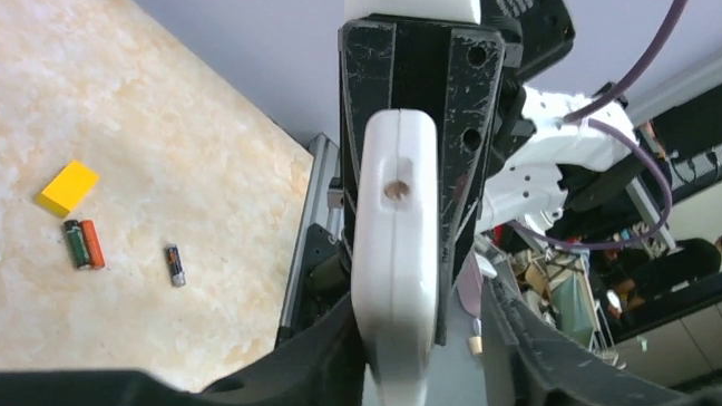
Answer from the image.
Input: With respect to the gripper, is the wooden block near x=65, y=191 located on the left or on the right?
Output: left
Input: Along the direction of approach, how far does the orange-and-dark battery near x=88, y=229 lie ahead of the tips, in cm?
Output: 17.9 centimeters
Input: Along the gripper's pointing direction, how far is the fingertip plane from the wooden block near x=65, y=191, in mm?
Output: 201 millimeters
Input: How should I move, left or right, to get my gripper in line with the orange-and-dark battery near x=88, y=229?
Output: left
